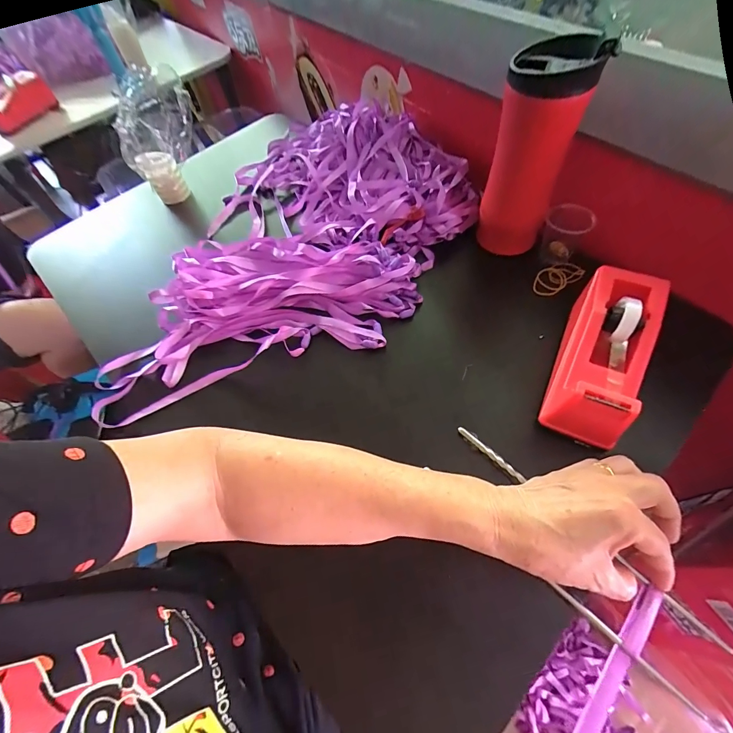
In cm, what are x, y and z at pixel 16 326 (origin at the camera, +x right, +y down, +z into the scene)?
(-81.9, -9.4, 82.3)

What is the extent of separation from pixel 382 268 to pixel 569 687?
28.30 inches

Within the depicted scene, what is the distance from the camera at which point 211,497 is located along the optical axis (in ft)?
0.86

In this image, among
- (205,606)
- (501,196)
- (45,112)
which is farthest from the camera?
(45,112)

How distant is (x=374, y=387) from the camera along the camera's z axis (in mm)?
421

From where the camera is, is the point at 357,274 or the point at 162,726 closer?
the point at 162,726

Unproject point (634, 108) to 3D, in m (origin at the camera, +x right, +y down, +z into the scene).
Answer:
(0.263, -0.255, 0.352)

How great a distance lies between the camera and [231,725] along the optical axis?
0.23 metres

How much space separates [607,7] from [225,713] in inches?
39.71

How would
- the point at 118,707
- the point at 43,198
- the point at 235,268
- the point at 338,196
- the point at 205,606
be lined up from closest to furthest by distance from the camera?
1. the point at 118,707
2. the point at 205,606
3. the point at 235,268
4. the point at 338,196
5. the point at 43,198

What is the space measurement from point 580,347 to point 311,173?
16.90 inches

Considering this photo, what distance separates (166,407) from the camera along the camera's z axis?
38.1 cm

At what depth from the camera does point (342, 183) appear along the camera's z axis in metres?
0.51

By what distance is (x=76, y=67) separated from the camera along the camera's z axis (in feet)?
3.43

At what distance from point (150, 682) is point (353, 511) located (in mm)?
147

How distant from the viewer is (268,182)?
0.55 metres

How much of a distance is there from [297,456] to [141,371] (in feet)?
0.82

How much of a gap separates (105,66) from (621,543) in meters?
1.62

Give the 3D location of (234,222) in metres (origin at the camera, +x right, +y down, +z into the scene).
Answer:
(-0.197, -0.214, 0.526)

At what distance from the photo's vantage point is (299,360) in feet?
1.34

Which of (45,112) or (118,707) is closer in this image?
(118,707)

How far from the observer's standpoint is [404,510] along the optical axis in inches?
9.77

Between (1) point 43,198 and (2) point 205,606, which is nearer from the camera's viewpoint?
(2) point 205,606
